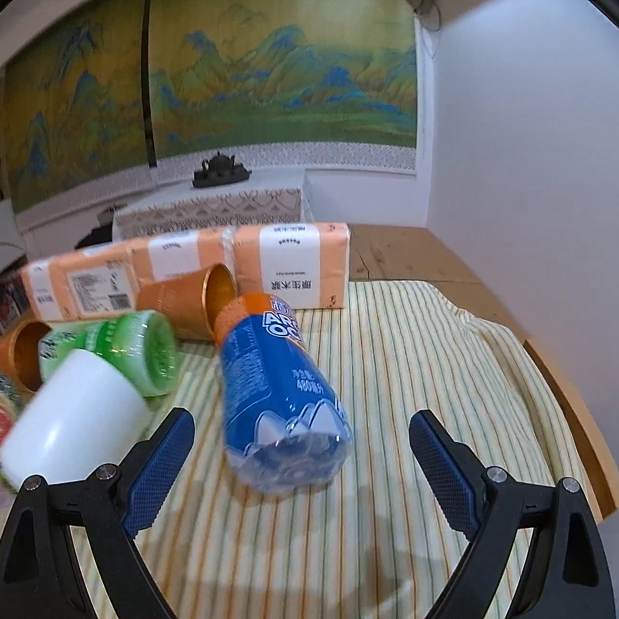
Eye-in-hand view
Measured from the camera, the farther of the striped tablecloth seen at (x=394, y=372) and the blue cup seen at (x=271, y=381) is the striped tablecloth.
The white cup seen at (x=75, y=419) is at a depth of 0.121 metres.
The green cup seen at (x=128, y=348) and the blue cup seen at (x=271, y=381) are 0.109 metres apart.
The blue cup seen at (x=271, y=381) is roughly 0.057 metres across.
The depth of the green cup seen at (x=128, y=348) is 0.175 metres.
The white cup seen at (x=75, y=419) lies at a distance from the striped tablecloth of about 0.231 metres.
